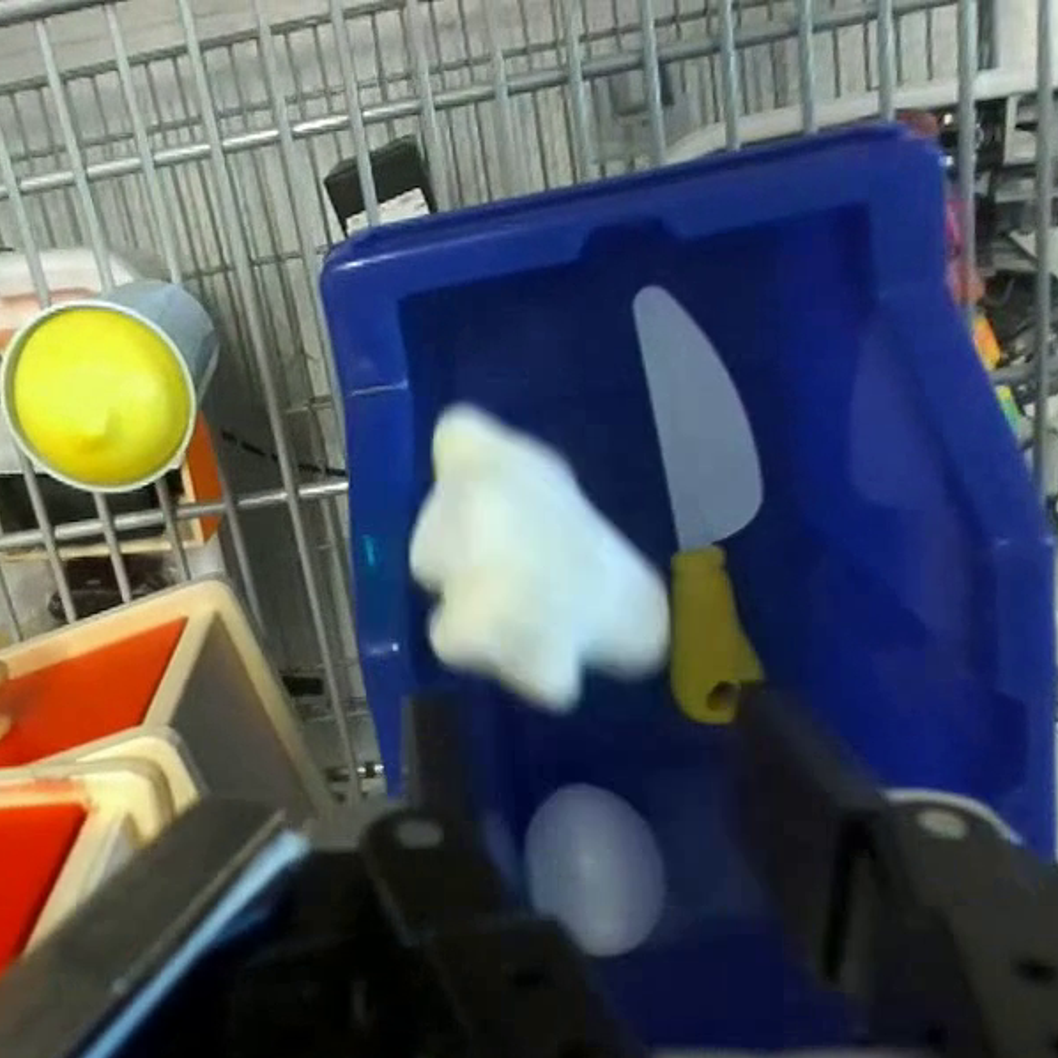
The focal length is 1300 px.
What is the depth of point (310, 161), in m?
0.954
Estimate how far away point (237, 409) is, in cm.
93.4
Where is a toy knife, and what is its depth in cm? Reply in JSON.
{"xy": [708, 476], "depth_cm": 36.7}
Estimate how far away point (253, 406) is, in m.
0.957
